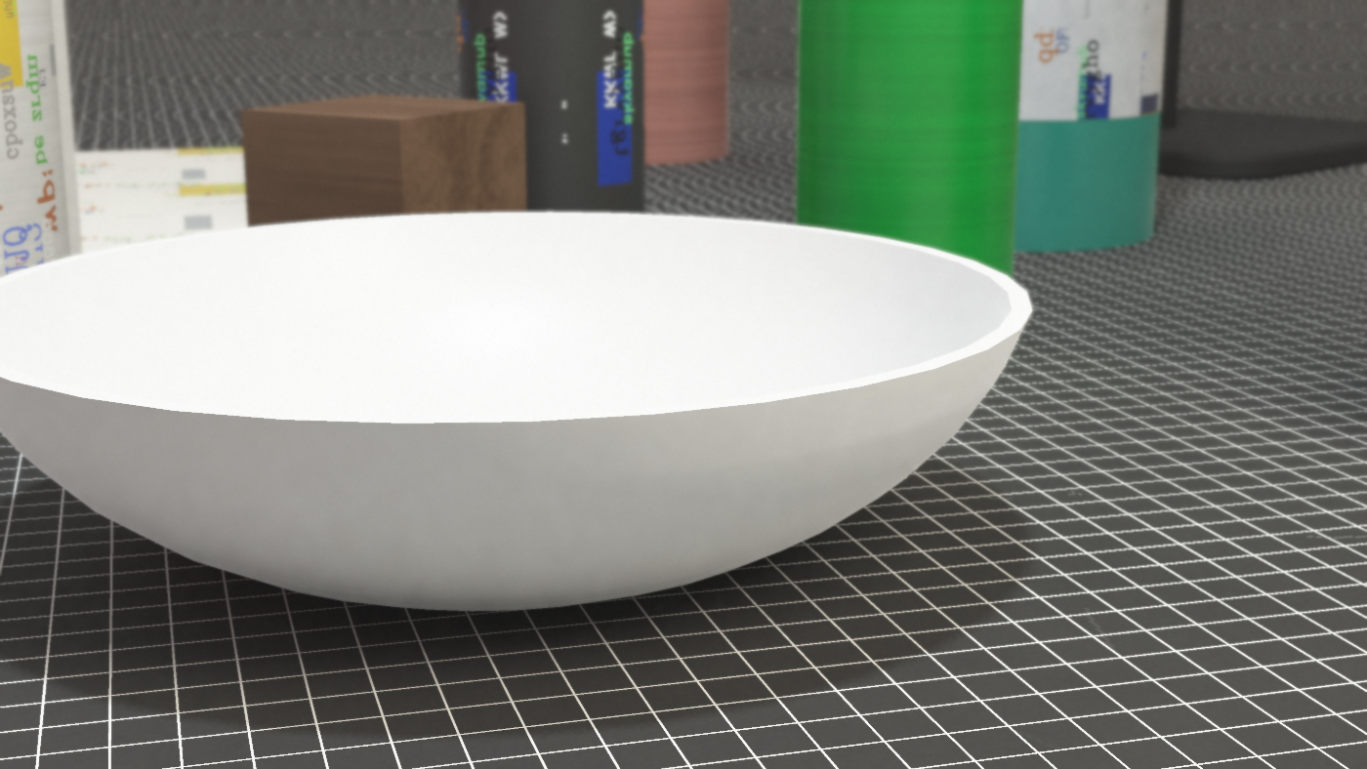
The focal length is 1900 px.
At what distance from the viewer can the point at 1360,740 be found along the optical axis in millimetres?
233

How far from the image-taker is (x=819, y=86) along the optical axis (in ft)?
1.424

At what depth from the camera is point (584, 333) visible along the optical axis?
0.373m

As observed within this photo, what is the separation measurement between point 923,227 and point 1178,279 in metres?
0.136

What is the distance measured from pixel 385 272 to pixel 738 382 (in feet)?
0.245

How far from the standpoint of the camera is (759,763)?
0.743 feet

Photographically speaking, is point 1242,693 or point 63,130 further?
point 63,130

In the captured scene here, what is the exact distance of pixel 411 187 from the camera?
46.5cm

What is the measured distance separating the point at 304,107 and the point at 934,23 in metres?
0.168

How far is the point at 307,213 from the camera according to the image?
1.574 ft

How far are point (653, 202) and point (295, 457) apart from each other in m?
0.467

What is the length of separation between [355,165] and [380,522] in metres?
0.249

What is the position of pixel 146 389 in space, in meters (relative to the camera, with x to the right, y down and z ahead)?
(-0.093, 0.001, 0.329)

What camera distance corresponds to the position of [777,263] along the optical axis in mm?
365

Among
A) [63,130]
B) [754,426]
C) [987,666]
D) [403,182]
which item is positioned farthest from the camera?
[63,130]

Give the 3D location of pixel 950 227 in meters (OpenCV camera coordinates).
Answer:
(0.060, -0.035, 0.431)

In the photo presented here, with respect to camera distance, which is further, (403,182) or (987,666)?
(403,182)

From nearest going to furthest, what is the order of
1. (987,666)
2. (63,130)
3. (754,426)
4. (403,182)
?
(754,426) → (987,666) → (403,182) → (63,130)

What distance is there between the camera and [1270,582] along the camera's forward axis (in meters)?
0.289

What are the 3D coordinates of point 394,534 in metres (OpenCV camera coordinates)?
(-0.036, 0.019, 0.235)

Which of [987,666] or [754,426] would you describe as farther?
[987,666]

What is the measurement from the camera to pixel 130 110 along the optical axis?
40.53 inches

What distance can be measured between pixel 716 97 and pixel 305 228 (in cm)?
45.4
